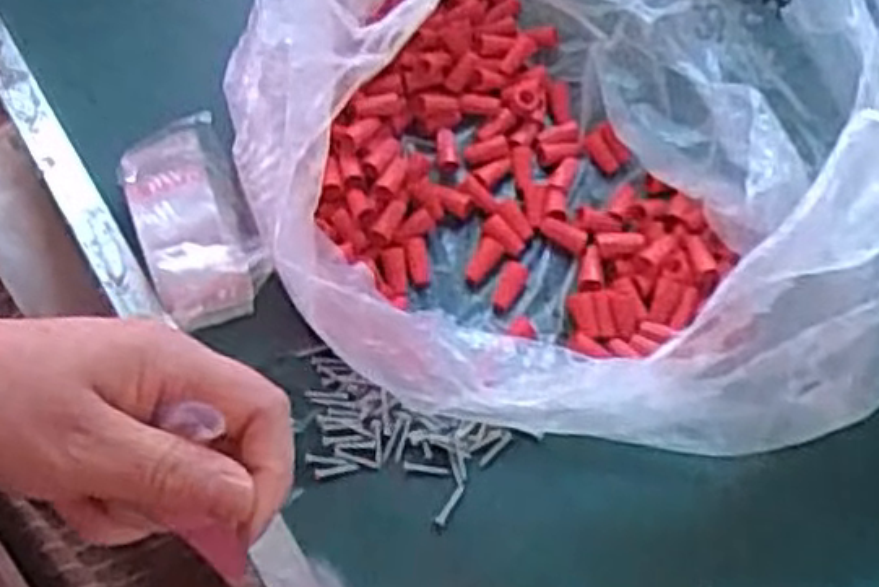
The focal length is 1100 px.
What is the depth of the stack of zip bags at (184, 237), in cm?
54.2
